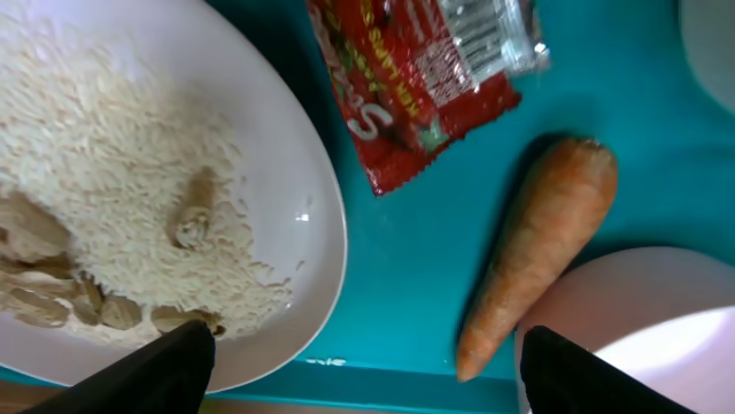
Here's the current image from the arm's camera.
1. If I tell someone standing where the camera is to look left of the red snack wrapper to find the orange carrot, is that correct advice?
no
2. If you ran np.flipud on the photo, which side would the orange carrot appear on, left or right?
right
